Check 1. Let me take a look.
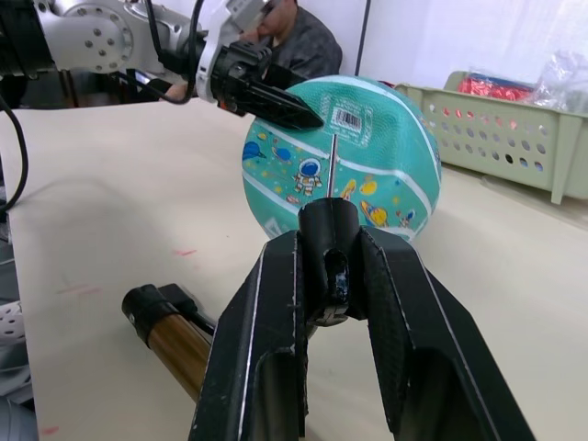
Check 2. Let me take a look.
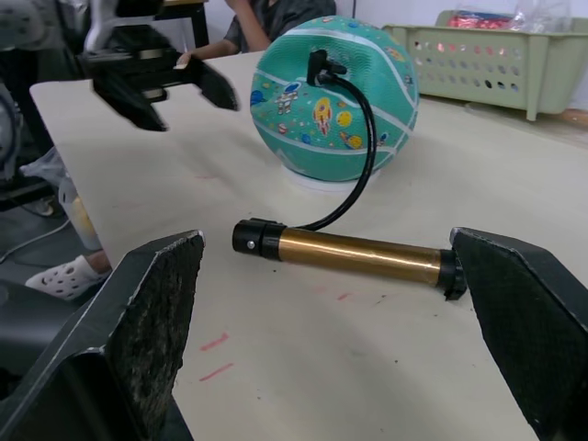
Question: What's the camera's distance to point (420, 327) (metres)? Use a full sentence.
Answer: Point (420, 327) lies at roughly 0.251 m from the camera.

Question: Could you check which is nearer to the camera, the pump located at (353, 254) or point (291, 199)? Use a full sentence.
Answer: Comparing how far the pump located at (353, 254) and point (291, 199) are from the camera, the nearer is the pump located at (353, 254).

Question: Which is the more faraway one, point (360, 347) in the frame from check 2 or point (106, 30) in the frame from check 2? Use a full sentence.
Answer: In terms of distance to the camera, between point (360, 347) in the frame from check 2 and point (106, 30) in the frame from check 2 the larger belongs to point (106, 30) in the frame from check 2.

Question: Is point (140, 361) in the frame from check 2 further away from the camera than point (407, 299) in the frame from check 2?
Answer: No.

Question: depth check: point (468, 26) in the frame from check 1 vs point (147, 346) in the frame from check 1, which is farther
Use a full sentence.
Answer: Checking point (468, 26) in the frame from check 1 against point (147, 346) in the frame from check 1, the farther from the camera turns out to be point (468, 26) in the frame from check 1.

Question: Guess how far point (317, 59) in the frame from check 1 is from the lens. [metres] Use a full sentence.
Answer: Point (317, 59) in the frame from check 1 sits 1.104 m from the camera.

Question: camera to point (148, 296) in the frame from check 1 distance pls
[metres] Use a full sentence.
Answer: Relative to the camera, point (148, 296) in the frame from check 1 sits at a depth of 0.255 m.

